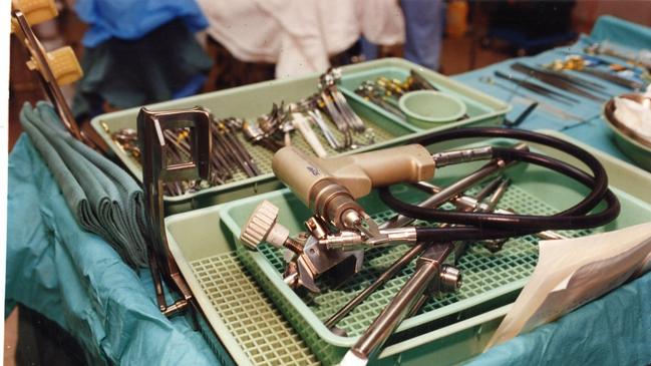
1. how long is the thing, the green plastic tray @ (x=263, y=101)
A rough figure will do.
566 millimetres
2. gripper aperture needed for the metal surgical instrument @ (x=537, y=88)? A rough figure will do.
13 millimetres
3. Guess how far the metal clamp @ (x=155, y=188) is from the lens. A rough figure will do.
927 millimetres
